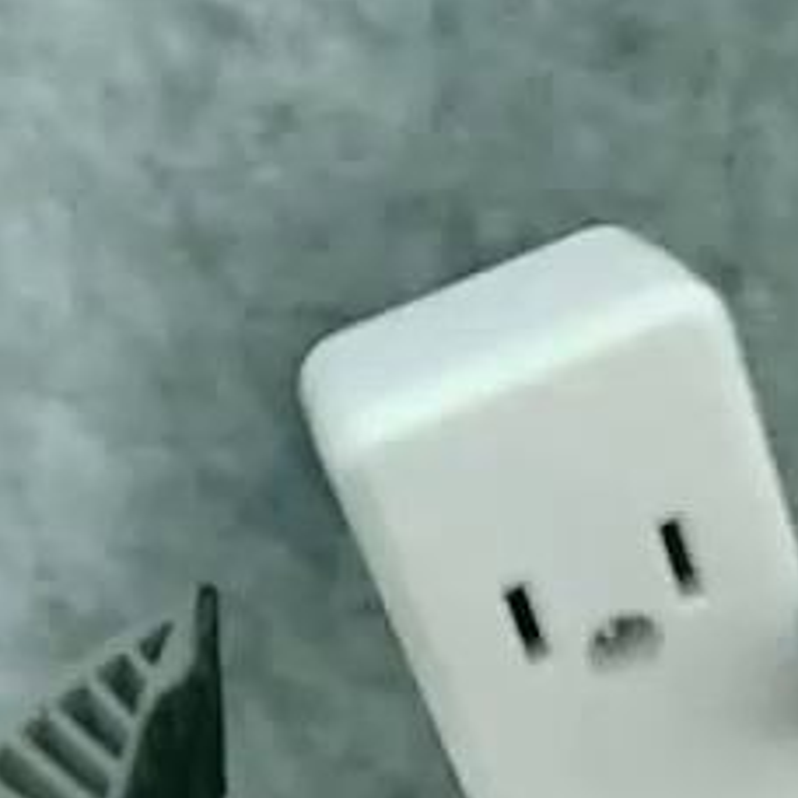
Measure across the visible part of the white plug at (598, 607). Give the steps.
Real span ≈ 2.8 cm
Opposite edges: (420, 683), (791, 527)
Apparent span = √((791 - 420)² + (683 - 527)²) = 402 px
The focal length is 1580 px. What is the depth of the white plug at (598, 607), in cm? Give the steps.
Depth = focal length · real span / apparent span = 1580 · 2.8 / 402 = 11.0 cm
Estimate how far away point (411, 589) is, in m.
0.109
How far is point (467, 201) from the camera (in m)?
0.128
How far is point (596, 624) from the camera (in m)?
0.111
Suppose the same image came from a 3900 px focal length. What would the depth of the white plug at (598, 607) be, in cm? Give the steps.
Depth = focal length · real span / apparent span = 3900 · 2.8 / 402 = 27.2 cm
